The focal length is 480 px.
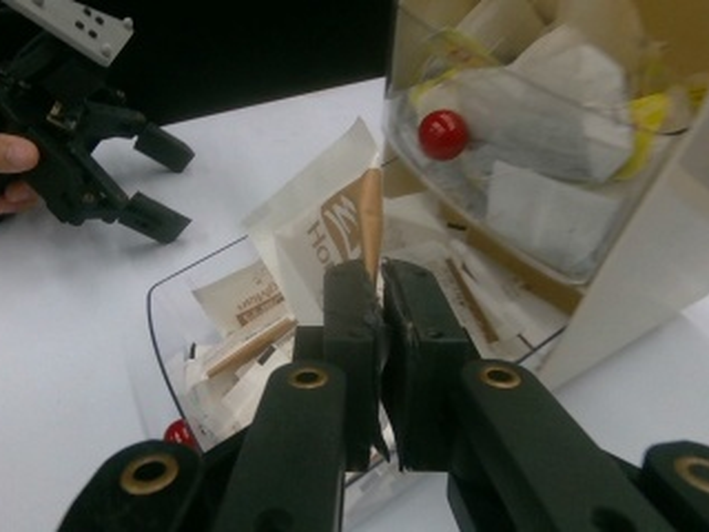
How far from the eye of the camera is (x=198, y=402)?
20.0cm

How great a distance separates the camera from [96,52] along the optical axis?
0.250 metres

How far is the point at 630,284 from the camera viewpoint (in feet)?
0.599

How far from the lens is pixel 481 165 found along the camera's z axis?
0.168 metres

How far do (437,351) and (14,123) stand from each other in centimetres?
27.6

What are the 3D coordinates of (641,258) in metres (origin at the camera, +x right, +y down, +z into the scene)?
(0.097, -0.003, 0.168)

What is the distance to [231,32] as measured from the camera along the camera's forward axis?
42.0cm

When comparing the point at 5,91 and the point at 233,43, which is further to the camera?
the point at 233,43

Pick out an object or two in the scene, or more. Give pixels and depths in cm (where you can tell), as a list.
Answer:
- thin brown-edged sachet [366, 229]
- red knob [442, 134]: 16.2 cm

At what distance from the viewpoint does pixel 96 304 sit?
27.3cm

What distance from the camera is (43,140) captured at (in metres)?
0.253

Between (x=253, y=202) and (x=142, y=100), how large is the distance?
6.53 inches

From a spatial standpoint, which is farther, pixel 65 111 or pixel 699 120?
pixel 65 111

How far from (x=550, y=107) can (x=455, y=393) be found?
10.2 centimetres

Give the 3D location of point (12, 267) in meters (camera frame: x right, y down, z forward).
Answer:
(-0.215, 0.001, 0.289)

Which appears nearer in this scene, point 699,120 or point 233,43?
point 699,120

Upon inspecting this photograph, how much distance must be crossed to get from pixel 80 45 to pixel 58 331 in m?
0.155

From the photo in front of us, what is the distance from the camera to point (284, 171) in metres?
0.377
